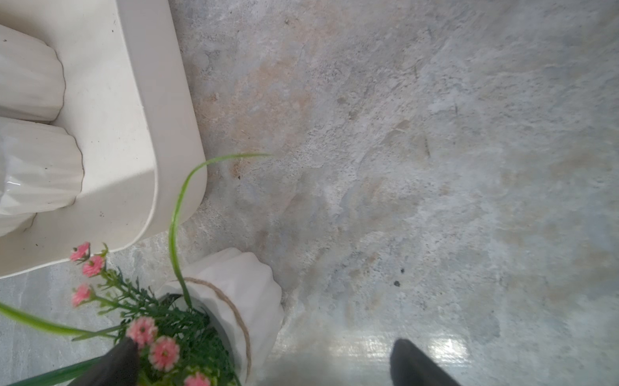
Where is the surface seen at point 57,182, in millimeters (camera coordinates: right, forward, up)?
(-260, 238, 10)

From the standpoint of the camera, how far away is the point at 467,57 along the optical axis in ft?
0.639

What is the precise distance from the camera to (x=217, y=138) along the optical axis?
0.756 feet

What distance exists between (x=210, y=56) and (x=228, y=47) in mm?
19

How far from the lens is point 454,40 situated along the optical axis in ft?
0.642

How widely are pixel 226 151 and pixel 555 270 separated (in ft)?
0.803

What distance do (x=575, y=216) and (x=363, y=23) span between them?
0.585ft

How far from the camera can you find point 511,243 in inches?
7.74

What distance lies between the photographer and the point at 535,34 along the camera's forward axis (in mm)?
188

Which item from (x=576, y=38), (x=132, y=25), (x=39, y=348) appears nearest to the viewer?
(x=132, y=25)

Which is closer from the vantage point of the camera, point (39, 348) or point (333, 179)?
point (333, 179)

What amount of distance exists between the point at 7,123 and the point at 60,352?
0.265 m

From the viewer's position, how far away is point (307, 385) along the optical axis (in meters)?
0.228

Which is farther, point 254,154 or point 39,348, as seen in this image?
point 39,348

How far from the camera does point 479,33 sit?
0.633ft

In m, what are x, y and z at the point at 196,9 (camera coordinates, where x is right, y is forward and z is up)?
(-0.101, 0.227, 0.152)

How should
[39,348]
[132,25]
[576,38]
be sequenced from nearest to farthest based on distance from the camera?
[132,25]
[576,38]
[39,348]

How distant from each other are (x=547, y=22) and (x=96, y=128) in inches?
14.69

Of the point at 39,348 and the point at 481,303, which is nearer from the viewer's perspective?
the point at 481,303

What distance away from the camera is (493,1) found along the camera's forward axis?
0.191 metres

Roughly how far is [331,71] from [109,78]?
0.222 metres

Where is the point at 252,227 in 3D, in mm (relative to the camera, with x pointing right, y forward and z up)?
(-52, 229, -28)

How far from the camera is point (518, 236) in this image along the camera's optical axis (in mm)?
196
